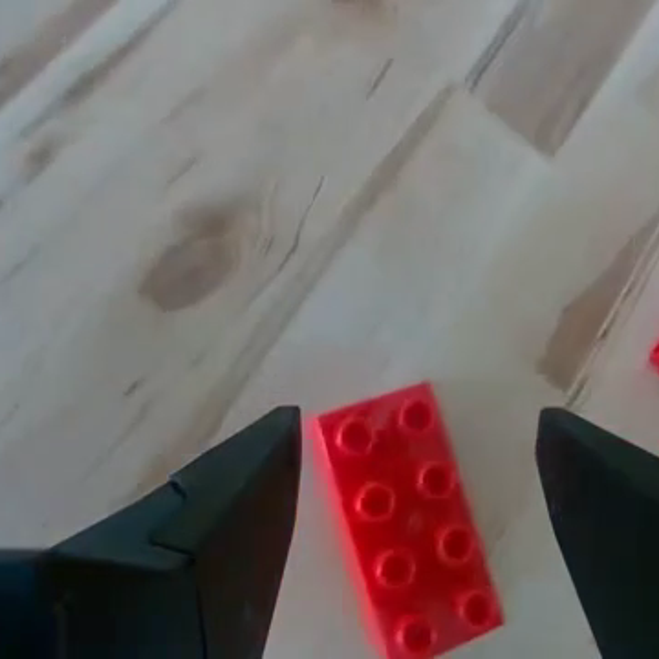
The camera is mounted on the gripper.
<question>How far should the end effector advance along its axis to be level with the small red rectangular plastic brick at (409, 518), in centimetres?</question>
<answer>2.3 cm</answer>
